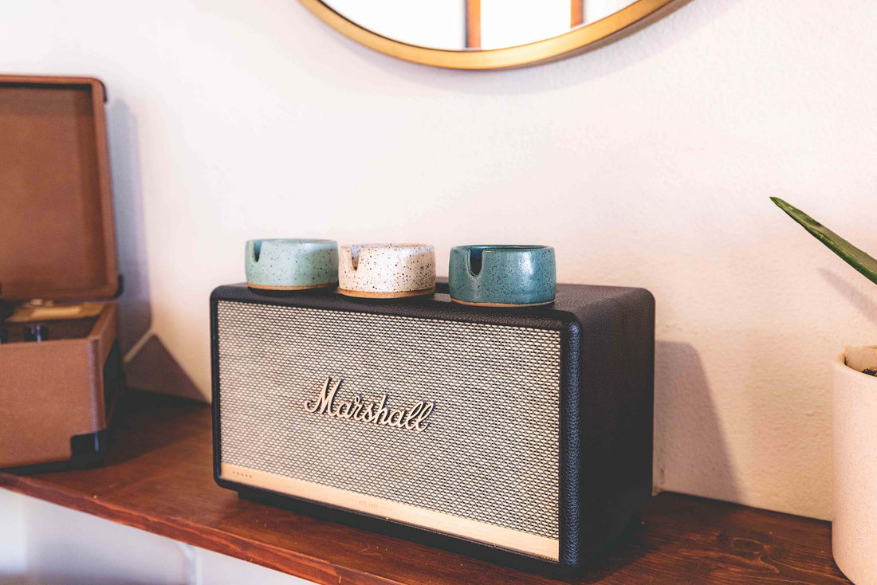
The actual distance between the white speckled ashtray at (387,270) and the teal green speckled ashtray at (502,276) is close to 116 mm.
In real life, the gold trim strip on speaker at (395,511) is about 315 mm long.
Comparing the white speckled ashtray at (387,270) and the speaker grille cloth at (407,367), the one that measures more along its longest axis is the speaker grille cloth.
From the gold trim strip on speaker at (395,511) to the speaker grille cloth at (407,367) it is 135 mm.
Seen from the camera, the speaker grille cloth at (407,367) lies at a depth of 822 mm.
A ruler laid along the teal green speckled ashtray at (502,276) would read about 91 mm.
